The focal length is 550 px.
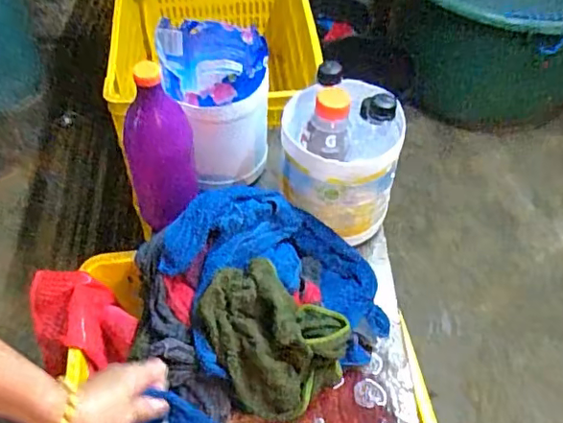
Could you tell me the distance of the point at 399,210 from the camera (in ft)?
5.243

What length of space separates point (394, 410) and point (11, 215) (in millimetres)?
1401

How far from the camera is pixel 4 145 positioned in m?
1.788

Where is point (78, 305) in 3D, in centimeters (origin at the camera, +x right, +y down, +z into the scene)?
(-27.3, 12.6, 72.2)

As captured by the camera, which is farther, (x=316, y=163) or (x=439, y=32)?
(x=439, y=32)

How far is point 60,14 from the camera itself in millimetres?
1967

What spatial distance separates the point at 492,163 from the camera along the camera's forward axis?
1.774 m

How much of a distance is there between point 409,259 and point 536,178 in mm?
549

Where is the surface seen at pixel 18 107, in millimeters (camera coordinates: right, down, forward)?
(-904, -356, 1860)

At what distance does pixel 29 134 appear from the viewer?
6.020 feet

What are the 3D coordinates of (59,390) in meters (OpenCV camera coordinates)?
(-0.200, 0.162, 0.483)

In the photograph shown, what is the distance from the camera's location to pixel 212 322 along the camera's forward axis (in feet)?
1.894

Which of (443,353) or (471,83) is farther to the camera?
(471,83)

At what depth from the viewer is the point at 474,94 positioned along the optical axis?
191.2cm

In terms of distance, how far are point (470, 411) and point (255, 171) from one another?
2.608 feet

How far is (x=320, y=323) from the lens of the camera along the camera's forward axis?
2.053 feet

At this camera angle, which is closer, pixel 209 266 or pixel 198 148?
pixel 209 266

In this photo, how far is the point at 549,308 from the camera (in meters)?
1.457

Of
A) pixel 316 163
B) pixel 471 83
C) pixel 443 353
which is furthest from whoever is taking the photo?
pixel 471 83

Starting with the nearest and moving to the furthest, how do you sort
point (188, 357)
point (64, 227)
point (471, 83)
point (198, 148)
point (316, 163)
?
point (188, 357) < point (316, 163) < point (198, 148) < point (64, 227) < point (471, 83)

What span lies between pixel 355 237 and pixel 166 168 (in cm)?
26.8

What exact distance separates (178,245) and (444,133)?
4.530 feet

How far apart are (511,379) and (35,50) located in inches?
70.74
